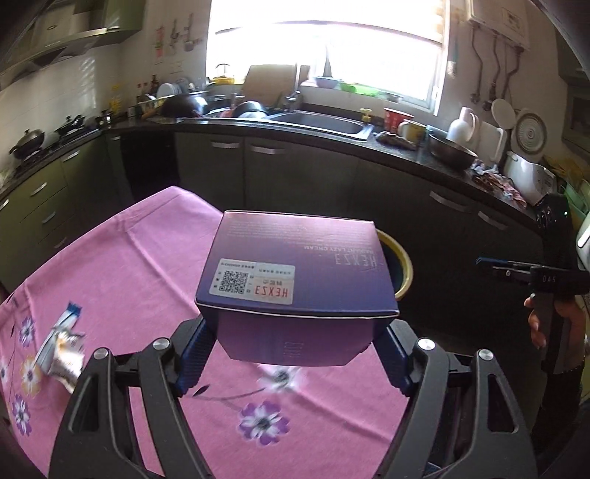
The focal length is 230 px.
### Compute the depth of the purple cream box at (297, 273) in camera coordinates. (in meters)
0.086 m

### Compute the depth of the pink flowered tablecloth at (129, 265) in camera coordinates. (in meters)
0.290 m

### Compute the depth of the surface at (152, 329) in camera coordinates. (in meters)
0.222 m

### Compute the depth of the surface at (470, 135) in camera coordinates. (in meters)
0.671 m

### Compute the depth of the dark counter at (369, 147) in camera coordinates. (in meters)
0.584 m

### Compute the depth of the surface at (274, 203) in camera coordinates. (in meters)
0.843 m

